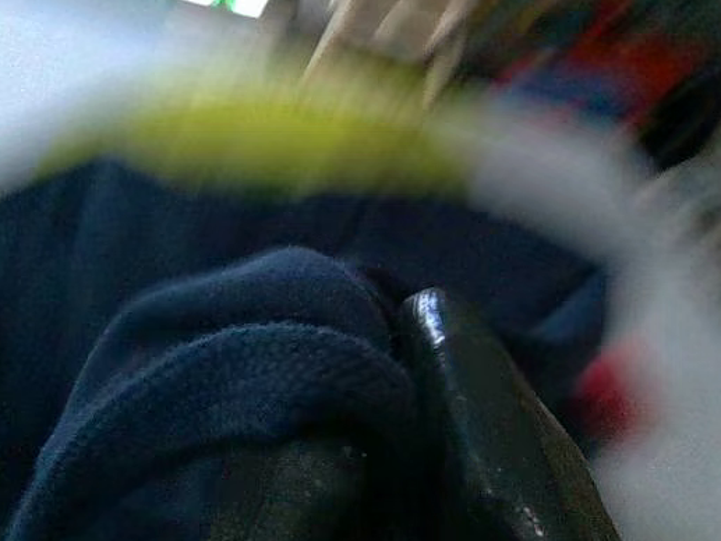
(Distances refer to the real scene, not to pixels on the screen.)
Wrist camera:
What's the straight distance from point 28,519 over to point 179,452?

22 mm

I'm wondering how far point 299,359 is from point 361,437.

11 mm

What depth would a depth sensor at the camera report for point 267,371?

60 mm

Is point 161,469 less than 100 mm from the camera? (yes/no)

yes

